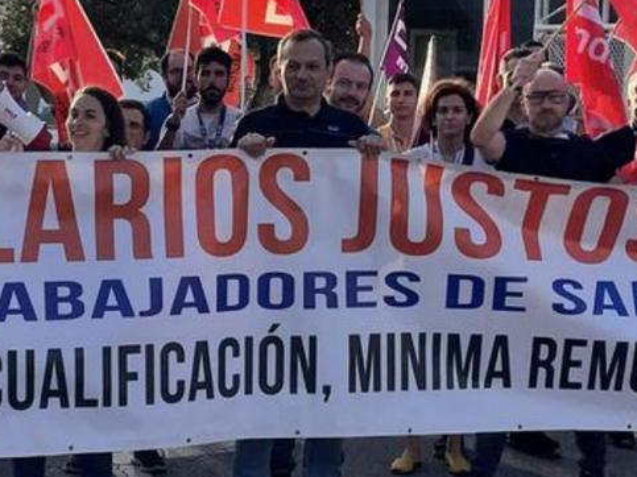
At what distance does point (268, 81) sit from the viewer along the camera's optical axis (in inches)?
412

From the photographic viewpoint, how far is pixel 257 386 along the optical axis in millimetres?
4931

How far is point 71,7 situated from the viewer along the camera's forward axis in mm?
8667

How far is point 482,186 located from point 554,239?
37cm

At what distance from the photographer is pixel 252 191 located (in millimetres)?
4967

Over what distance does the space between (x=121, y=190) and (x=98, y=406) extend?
824 millimetres

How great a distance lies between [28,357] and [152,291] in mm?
526

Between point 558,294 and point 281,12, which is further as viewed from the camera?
point 281,12

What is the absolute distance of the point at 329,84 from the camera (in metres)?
5.92

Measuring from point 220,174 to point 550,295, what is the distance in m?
1.41

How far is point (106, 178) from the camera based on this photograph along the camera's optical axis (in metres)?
4.85

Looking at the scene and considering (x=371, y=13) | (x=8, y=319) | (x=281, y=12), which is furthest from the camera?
(x=371, y=13)

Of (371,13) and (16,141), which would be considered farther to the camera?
(371,13)

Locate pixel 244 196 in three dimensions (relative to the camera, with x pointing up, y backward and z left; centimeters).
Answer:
(16, -496, 29)

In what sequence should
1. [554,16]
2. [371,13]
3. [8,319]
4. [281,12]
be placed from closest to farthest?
[8,319] → [281,12] → [554,16] → [371,13]

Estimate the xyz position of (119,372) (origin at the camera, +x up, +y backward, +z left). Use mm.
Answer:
(-506, -4804, 754)

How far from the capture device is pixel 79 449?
4719mm

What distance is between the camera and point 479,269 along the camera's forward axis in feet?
16.8

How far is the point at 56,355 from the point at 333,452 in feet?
3.90

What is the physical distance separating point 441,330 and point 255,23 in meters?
4.10

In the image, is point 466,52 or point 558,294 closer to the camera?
point 558,294

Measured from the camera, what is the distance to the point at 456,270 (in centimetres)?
512

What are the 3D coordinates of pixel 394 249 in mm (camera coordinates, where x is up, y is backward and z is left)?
(-43, -5072, -301)
